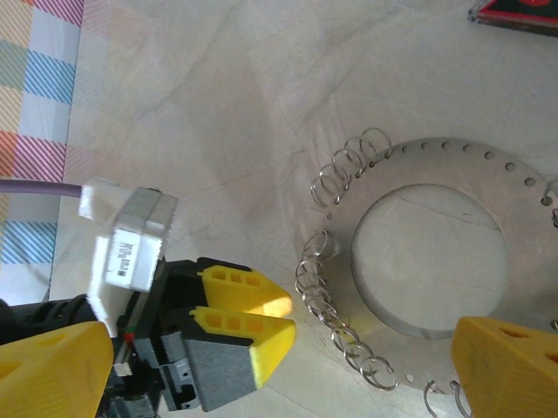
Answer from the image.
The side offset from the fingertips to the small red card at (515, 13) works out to 0.118 metres to the right.
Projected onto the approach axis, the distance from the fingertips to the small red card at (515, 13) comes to 0.128 metres.
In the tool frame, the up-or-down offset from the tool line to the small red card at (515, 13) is 0.086 metres up.
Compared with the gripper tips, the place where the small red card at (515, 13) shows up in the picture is higher.
